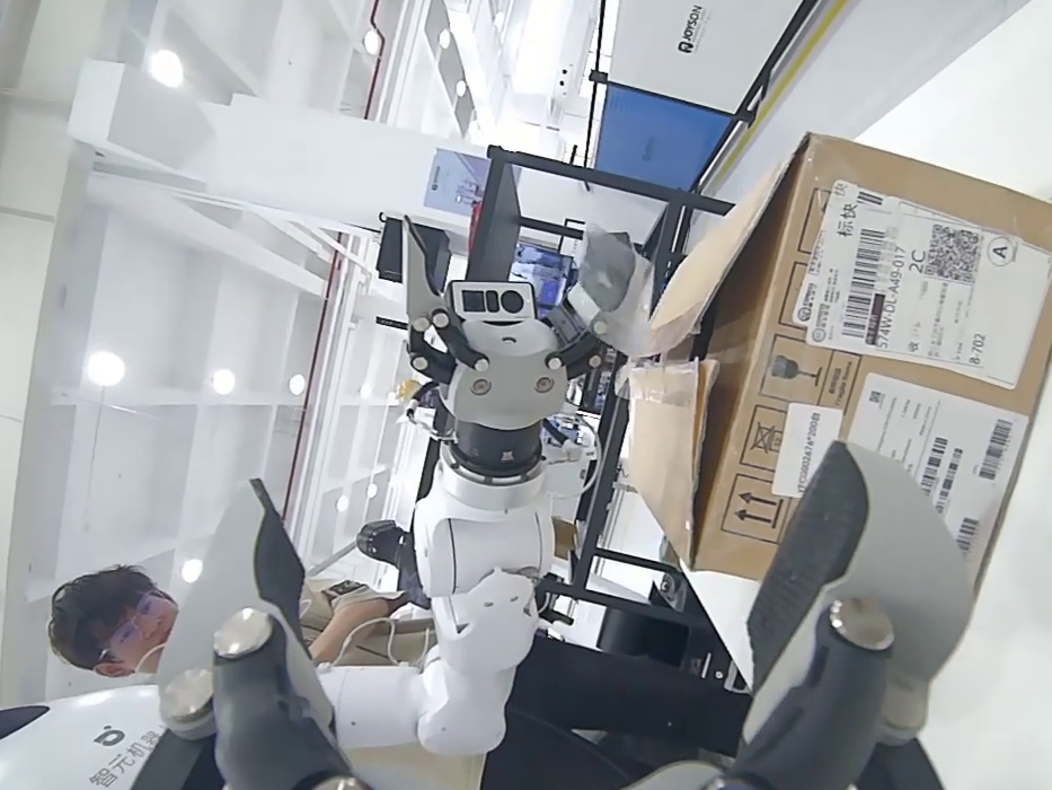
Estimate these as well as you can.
What gripper opening do I need for the large shipping label @ (925, 281), in centimetres?

~8 cm

Check the length of the large shipping label @ (925, 281). Use centimetres.

~13 cm

What is the distance between the smaller label @ (925, 437) and the box @ (737, 419), measured point to point, in centimetres?

~10 cm

How far is the smaller label @ (925, 437) from me, looking through this camera, in centimetres?

~30 cm

